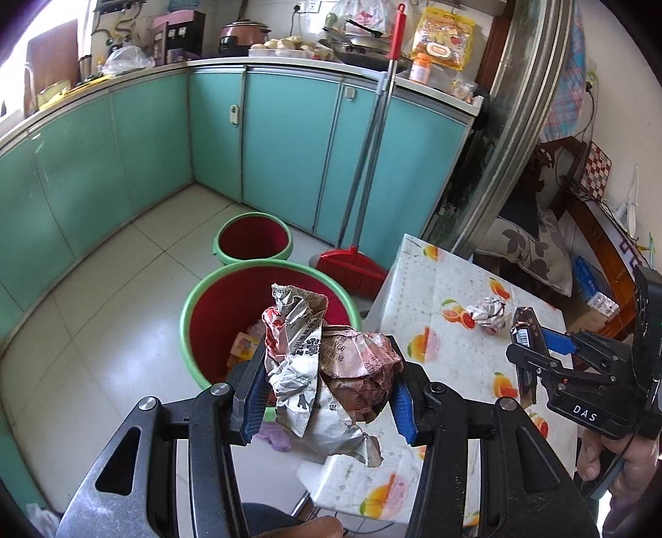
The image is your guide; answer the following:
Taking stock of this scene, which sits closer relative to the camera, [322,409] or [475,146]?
[322,409]

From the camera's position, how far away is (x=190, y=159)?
123.1 centimetres

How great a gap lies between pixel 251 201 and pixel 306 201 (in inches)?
13.47

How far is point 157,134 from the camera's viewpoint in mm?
931

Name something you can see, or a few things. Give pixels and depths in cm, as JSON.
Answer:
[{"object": "large red bin", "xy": [215, 331], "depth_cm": 38.9}]

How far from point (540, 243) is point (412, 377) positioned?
0.94 metres

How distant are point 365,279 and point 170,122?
1.23 m

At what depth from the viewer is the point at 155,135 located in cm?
92.0

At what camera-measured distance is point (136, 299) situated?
0.80 meters

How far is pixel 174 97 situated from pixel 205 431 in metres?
1.43

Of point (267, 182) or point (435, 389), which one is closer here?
point (435, 389)

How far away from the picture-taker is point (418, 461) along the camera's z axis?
0.830 feet

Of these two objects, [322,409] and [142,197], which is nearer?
[322,409]

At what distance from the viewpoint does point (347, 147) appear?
2.676ft

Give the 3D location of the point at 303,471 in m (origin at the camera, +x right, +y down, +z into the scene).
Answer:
(-0.060, 0.530, 0.522)

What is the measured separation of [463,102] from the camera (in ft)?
1.70

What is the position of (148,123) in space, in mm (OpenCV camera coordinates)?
(-854, -713, 844)

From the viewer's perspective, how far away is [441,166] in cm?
70.1
